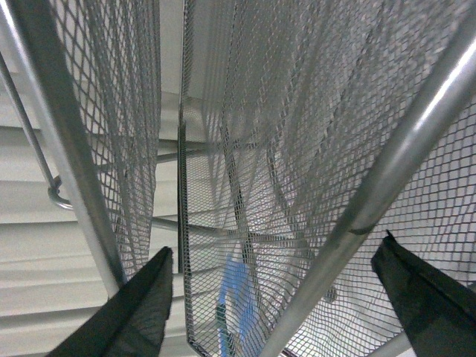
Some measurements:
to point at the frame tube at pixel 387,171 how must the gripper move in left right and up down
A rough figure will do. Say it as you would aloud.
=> right by twenty-six millimetres, up by thirty-eight millimetres
